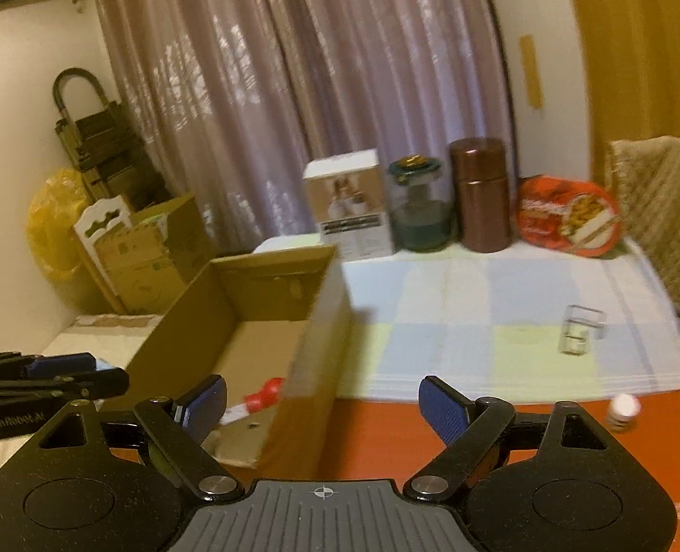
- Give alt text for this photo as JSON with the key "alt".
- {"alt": "Black robot gripper facing a table with an open cardboard box, containers and a red food package, in front of curtains"}
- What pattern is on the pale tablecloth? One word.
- Checkered
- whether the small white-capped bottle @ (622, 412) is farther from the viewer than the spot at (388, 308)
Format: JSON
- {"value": false}
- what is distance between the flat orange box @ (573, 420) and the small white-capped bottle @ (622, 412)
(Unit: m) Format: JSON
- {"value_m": 0.325}
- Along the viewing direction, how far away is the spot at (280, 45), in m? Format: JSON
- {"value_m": 1.297}
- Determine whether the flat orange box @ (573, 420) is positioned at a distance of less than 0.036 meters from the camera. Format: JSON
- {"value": false}
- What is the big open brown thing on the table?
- A cardboard box
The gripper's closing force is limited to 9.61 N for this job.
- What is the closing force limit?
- The closing force limit is 9.61 N.
